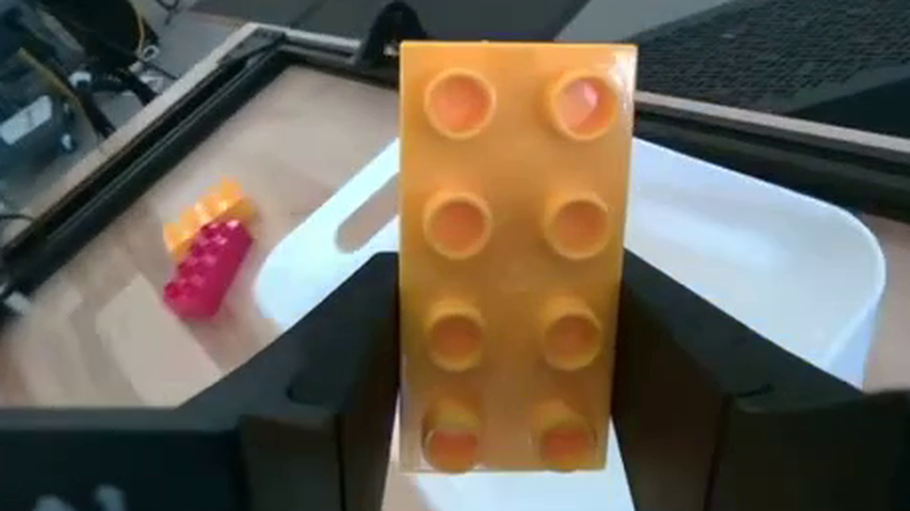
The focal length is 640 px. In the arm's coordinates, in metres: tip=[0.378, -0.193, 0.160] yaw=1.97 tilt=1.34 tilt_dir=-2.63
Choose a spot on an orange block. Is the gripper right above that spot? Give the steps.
Orange block: at (517, 247)
Spot straight below the gripper: (487, 279)
Offset right in the image ≈ 0.010 m
Offset up in the image ≈ -0.012 m, after correcting for the viewing angle (in raw pixels, the point is above the landing spot)
Image right, in the arm's axes = (cos(yaw), sin(yaw)) = (cos(1.97), sin(1.97)) = (-0.389, 0.921)
Image up, in the arm's axes = (-sin(yaw), cos(yaw)) = (-0.921, -0.389)
Move = offset right × image right + offset up × image up = 0.010 × (-0.389, 0.921) + (-0.012) × (-0.921, -0.389) = (0.007, 0.014) m
Target = tip + move = (0.378, -0.193) + (0.007, 0.014) = (0.385, -0.179) m
Distance to move = √(0.007² + 0.014²) = 0.016 m
Lined up (within 0.02 m)? 0.016 < 0.02, so yes
